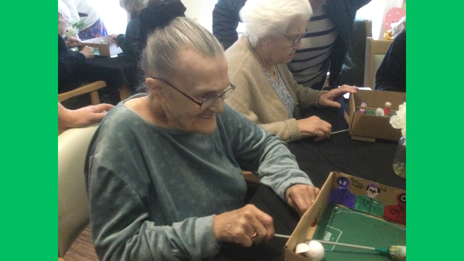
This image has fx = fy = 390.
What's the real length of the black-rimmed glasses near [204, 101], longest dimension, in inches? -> 5.7 inches
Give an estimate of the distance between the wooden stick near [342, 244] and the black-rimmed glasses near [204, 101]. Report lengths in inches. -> 13.3 inches
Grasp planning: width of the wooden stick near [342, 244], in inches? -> 0.2 inches
